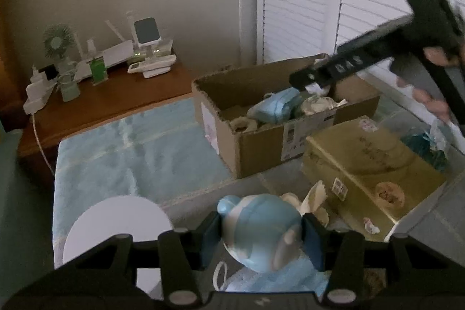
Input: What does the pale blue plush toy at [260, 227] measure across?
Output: 3.9 centimeters
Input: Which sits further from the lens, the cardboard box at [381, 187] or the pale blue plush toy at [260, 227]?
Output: the cardboard box
